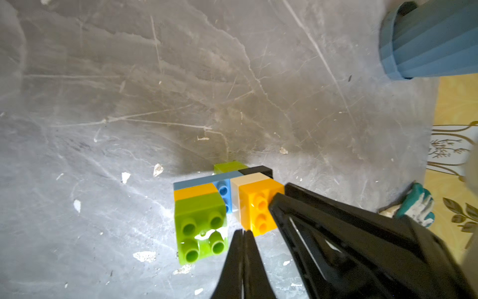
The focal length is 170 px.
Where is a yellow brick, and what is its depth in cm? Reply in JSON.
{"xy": [200, 190], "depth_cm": 13.0}
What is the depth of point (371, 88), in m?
0.321
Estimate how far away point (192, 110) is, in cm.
18.7
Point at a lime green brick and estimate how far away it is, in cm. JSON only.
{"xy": [221, 166], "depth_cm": 19.3}
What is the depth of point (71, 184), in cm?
15.0
